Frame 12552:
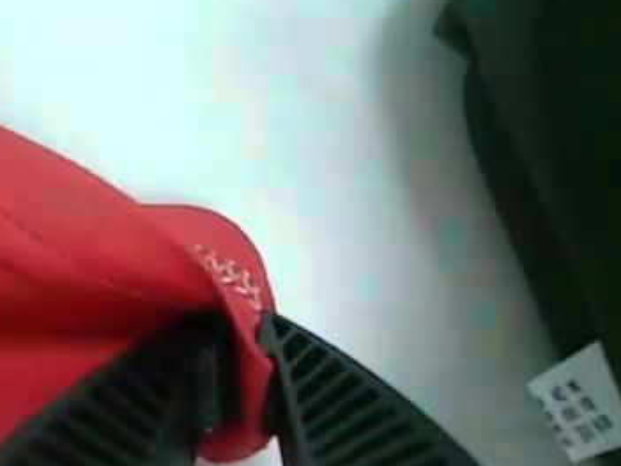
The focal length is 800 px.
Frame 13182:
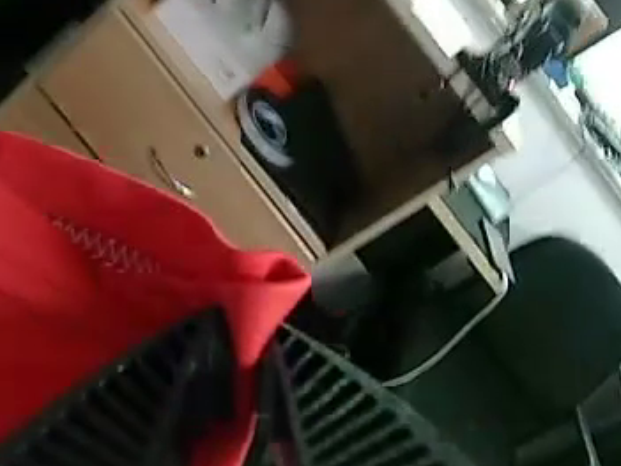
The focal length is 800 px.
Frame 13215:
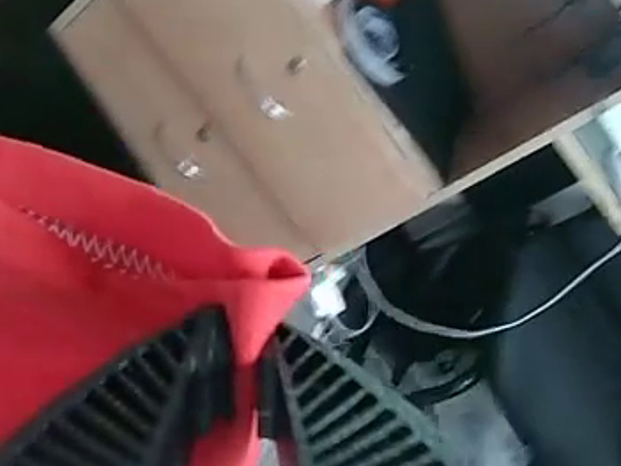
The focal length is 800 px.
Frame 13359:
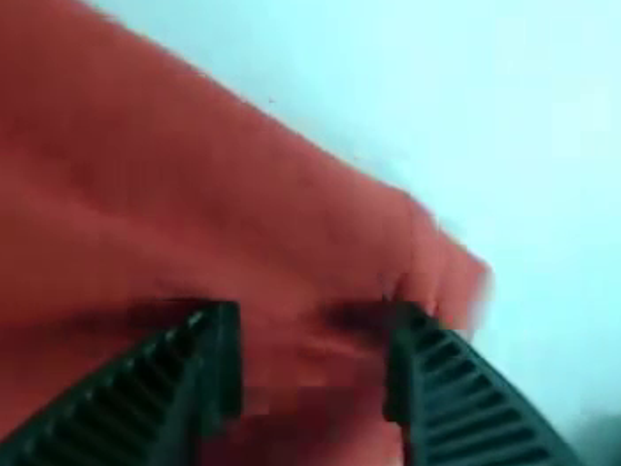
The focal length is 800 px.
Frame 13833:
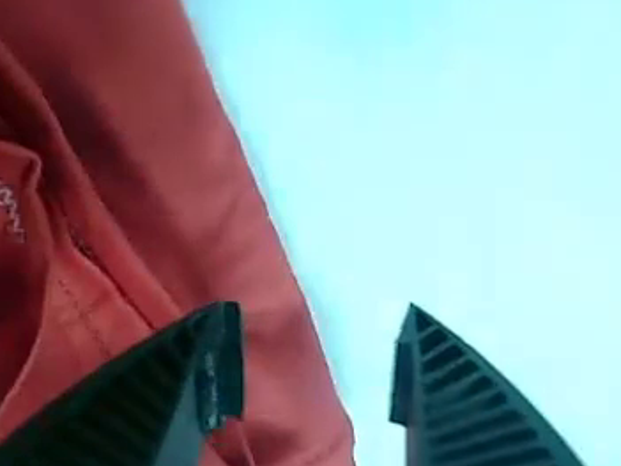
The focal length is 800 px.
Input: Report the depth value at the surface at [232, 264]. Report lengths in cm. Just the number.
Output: 16.5
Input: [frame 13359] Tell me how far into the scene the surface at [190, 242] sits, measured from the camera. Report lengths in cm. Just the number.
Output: 13.2
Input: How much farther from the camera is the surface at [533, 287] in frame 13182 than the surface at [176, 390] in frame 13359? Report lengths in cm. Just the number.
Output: 188.3
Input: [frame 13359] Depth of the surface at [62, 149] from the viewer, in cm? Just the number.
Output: 12.3
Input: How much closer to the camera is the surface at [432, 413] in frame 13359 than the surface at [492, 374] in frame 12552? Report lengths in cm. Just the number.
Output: 3.1
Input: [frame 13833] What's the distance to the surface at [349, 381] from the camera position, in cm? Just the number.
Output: 18.8
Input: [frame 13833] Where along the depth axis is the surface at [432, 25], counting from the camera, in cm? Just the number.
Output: 16.5
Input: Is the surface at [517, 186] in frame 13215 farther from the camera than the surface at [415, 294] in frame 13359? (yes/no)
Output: Yes.
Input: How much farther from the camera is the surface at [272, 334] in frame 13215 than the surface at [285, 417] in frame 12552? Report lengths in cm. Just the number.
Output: 2.6
